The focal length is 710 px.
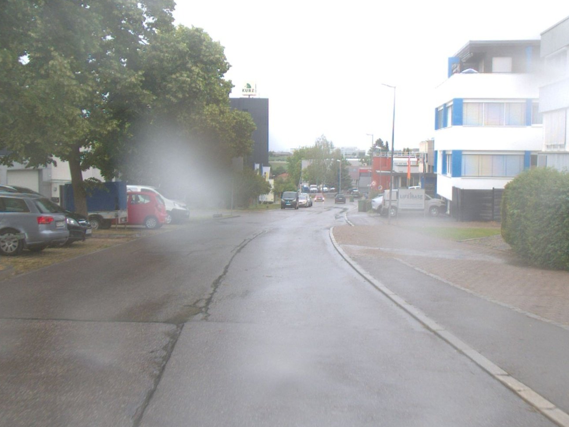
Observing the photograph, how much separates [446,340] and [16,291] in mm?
6851

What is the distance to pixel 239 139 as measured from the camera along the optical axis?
38.9 m

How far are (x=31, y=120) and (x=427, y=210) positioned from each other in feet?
113

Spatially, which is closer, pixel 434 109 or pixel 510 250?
pixel 510 250

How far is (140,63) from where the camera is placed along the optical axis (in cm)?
2598

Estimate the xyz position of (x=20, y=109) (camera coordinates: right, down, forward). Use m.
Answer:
(-5.36, -2.01, 14.38)

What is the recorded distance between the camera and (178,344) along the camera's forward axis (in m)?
7.40

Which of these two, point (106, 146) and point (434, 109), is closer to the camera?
point (106, 146)

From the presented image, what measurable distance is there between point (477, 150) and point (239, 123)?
16855 millimetres

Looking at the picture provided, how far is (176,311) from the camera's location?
9.53 meters

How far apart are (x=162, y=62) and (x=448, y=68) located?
31350 mm

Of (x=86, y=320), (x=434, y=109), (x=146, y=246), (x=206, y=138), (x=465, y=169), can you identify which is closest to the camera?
(x=86, y=320)

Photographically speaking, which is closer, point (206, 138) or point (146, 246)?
point (146, 246)

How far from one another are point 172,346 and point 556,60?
456 centimetres

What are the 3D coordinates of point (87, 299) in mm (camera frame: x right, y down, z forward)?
(-2951, 1221, 10684)

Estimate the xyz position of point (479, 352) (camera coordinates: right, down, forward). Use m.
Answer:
(2.03, 1.37, 7.39)

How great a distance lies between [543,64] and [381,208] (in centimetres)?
4594

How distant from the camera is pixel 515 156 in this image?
4605 cm

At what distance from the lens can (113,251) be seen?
1935cm

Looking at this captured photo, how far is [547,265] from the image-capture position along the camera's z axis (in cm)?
1640

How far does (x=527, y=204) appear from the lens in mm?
18017

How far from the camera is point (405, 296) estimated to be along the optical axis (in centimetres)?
1149

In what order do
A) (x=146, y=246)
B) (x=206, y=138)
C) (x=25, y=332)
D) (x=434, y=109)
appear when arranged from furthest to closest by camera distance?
(x=434, y=109) > (x=206, y=138) > (x=146, y=246) > (x=25, y=332)
